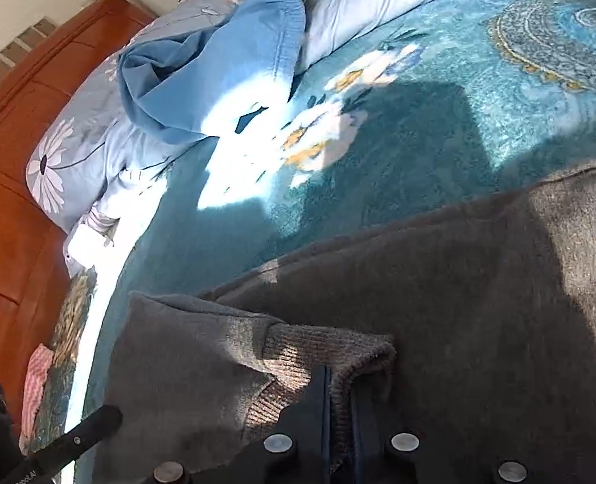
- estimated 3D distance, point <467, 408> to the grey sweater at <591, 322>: 5 cm
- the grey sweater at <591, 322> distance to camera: 8 cm
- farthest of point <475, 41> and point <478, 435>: Point <475, 41>
